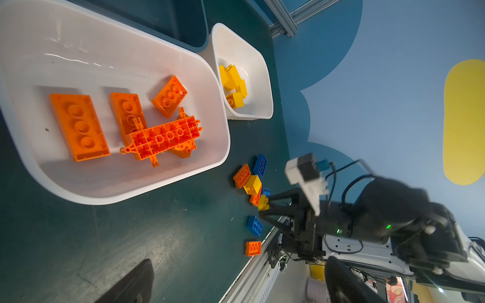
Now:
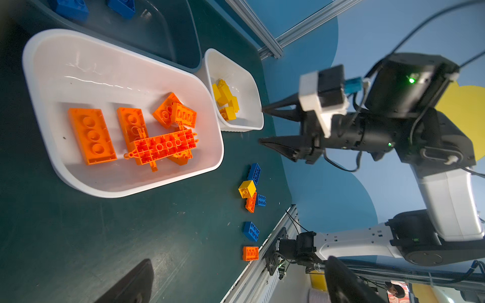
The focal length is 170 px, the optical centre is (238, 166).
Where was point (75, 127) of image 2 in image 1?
[59, 117]
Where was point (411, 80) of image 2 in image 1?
moved
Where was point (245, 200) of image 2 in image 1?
[250, 195]
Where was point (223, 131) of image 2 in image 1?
[229, 120]
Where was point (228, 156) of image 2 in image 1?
[234, 147]
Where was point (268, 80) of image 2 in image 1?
[279, 62]
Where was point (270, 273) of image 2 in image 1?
[272, 266]
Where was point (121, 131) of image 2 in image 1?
[115, 120]
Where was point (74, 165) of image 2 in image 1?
[59, 162]
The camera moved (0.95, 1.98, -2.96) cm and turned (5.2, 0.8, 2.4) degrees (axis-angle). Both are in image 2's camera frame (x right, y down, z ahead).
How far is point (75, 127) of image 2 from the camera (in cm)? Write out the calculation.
In image 1: (59, 117)
Lens distortion: small
Corrected for the turn = (59, 117) rotated by (-5.2, -0.8, -2.4) degrees = (56, 140)
Shift in x = 56 - 75 = -19 px
Pixels from centre = 56 - 238 = -182 px
Depth = (focal length * move right - pixels from centre * move ahead) / shift = (170 * 0.95 - (-182) * (-2.96)) / (-19) = (161.5 - 538.72) / (-19) = -377.22 / (-19) = 19.9 cm
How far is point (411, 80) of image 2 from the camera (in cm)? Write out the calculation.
In image 1: it moved, so can't triangulate
Estimated depth ≈ 19.2 cm
